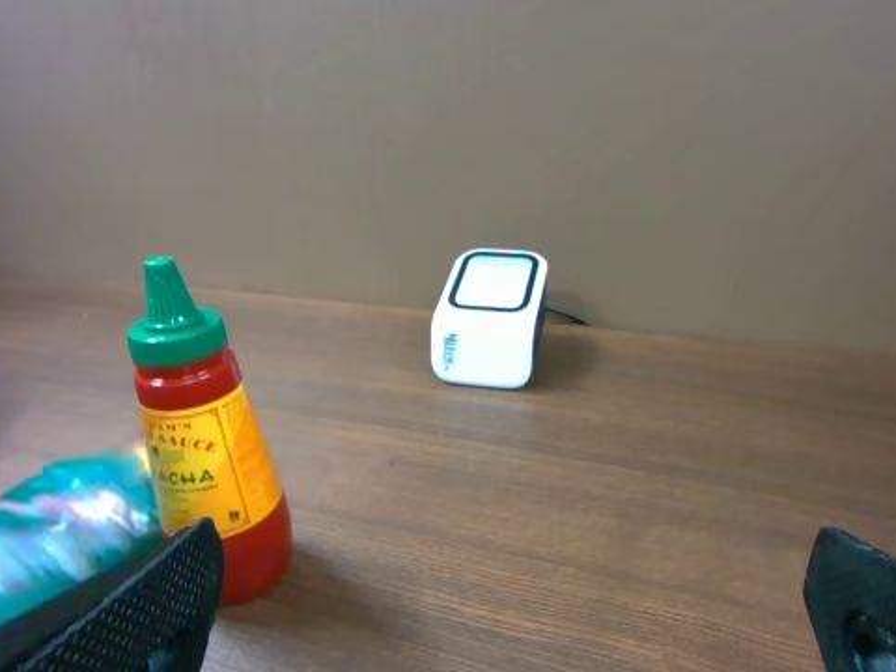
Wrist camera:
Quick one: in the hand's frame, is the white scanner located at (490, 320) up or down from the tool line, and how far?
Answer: down by 131 mm
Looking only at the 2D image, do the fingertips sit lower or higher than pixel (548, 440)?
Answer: lower
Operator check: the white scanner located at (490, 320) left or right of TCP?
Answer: left
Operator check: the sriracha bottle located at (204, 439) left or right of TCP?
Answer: left
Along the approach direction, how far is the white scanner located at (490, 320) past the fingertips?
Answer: 400 mm
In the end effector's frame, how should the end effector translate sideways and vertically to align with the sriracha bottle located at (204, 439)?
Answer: left by 144 mm, then down by 88 mm
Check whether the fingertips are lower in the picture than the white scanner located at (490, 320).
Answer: yep
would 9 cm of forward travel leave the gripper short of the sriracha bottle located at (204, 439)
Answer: yep
